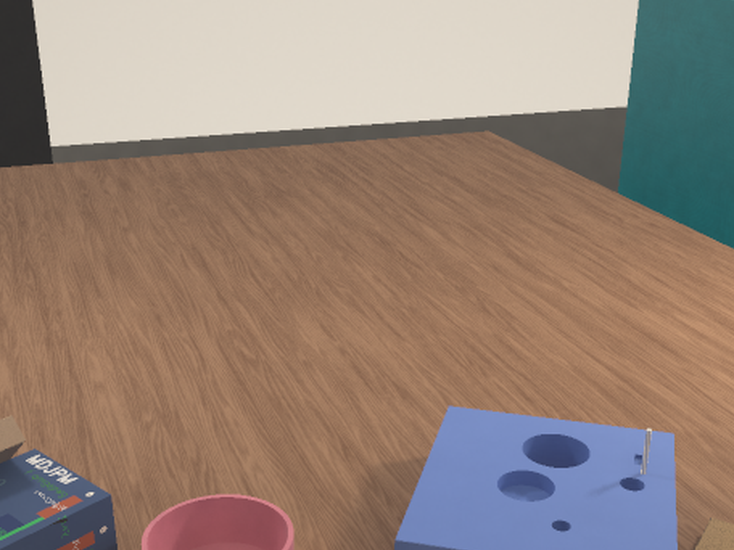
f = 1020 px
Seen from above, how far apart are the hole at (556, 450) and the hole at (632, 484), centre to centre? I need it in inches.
2.7

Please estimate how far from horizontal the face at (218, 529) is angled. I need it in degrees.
77

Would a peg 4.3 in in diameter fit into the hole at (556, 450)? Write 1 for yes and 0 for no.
0

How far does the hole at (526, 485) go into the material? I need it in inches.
0.5

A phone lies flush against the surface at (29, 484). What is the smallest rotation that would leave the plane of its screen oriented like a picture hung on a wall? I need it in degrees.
90

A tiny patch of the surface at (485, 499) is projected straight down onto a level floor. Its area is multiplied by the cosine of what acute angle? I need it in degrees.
0

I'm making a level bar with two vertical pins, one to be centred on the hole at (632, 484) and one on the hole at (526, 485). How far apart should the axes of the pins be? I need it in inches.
3.1

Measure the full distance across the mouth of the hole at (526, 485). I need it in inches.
1.7

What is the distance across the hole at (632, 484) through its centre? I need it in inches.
0.7

